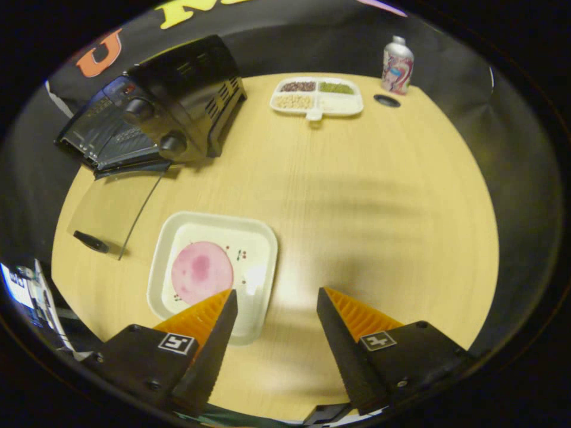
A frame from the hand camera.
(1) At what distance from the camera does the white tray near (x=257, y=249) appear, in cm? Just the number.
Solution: 20.1
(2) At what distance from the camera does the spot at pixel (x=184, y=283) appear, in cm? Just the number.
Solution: 19.3
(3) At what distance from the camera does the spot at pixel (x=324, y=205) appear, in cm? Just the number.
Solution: 21.3
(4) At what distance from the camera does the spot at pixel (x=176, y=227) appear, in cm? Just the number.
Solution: 22.5
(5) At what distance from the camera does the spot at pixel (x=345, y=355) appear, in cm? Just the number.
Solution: 6.8
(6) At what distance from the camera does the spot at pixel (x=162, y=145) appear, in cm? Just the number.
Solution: 18.7
